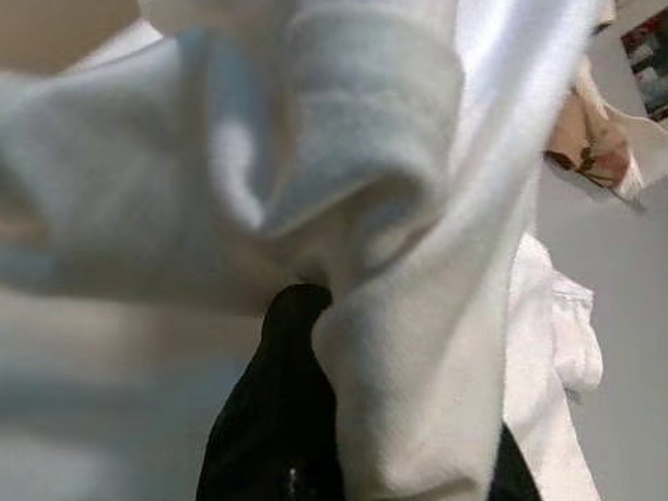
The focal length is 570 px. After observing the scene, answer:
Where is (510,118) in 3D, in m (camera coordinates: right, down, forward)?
(0.022, -0.017, 0.072)

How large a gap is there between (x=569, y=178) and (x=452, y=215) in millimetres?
507

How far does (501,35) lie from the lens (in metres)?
0.082

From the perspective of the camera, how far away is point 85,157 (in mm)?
78

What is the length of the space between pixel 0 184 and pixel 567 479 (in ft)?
0.922

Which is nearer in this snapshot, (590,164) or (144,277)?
(144,277)

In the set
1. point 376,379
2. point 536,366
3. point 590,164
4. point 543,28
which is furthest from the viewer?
point 590,164

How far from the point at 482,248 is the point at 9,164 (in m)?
0.067

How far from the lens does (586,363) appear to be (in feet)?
1.182

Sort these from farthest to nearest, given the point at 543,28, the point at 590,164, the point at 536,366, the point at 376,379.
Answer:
the point at 590,164, the point at 536,366, the point at 543,28, the point at 376,379

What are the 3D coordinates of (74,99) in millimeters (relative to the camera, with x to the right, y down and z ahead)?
(-36, -21, 75)

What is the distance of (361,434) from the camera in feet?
0.185

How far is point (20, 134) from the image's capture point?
0.077 meters

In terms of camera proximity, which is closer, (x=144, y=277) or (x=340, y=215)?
(x=340, y=215)

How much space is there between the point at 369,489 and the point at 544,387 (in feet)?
0.846

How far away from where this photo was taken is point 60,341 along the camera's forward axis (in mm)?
106

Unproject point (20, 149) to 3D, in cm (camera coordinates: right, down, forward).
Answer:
(-4.5, -1.5, 7.8)

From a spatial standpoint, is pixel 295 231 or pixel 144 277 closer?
pixel 295 231

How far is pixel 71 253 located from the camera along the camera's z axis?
0.310 feet

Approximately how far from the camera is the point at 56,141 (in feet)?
0.252

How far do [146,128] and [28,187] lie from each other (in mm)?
23

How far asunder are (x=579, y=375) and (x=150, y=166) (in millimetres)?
337

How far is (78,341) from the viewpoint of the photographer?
0.347 ft
